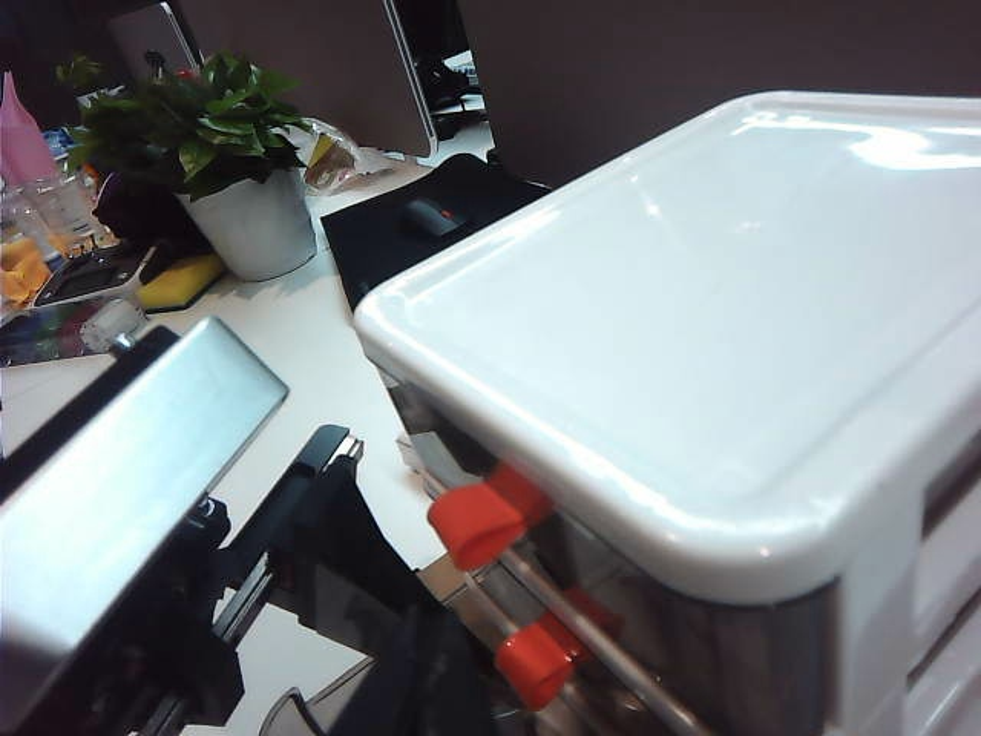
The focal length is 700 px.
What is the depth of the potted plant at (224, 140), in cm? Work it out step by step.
Real size ≈ 19.2 cm
Edges: (183, 203), (270, 72)
Size in pixels = √((270 - 183)² + (203 - 72)²) = 157 px
Distance from the camera = focal length · real size / size in pixels = 700 · 19.2 / 157 = 85.6 cm
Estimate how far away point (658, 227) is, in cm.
18.1
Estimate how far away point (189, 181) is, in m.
0.800
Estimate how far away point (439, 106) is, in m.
1.367
